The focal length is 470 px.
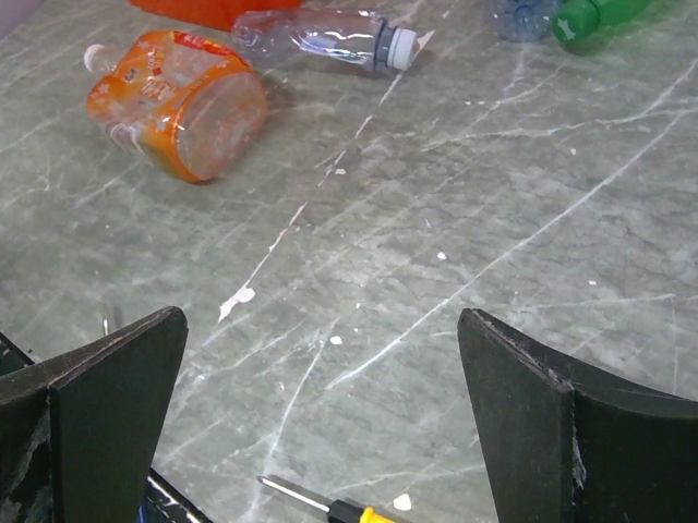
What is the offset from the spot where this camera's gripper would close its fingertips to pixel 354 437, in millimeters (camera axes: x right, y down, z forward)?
(12, 90, 142)

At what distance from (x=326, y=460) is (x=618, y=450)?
0.814 ft

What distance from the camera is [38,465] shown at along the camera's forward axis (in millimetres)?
78

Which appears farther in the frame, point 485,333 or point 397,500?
point 397,500

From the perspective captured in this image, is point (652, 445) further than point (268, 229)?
No

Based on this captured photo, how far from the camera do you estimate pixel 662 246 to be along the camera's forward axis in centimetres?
31.1

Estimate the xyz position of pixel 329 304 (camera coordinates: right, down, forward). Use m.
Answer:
(-0.014, 0.030, 0.335)

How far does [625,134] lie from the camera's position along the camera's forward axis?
35.5 centimetres

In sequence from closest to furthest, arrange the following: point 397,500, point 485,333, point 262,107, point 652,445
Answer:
point 652,445 → point 485,333 → point 397,500 → point 262,107

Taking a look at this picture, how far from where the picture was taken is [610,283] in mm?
306

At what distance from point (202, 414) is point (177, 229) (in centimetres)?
15.6

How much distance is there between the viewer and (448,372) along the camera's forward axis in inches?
11.77

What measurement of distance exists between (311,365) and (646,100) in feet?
1.059

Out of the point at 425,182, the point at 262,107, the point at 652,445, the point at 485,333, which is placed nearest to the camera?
the point at 652,445

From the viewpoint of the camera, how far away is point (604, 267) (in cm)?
31.2

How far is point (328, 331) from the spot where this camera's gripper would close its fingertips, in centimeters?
17.9

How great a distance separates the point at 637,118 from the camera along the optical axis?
1.179 ft

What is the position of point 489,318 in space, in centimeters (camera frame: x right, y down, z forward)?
(3.8, 1.6, 13.1)

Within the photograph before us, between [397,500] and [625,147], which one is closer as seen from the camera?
[397,500]

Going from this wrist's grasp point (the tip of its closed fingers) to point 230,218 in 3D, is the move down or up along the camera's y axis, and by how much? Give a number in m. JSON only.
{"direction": "up", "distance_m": 0.053}

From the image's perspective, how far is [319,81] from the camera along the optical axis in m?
0.439

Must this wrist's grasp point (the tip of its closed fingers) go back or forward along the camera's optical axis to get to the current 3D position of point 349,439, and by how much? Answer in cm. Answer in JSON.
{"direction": "forward", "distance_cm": 14.2}

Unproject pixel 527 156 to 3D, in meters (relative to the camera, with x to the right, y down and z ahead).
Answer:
(0.135, -0.080, 0.361)

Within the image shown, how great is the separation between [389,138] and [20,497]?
0.359 metres

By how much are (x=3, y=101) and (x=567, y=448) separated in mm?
645

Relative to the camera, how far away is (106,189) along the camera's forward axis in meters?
0.426

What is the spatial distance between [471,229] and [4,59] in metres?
0.591
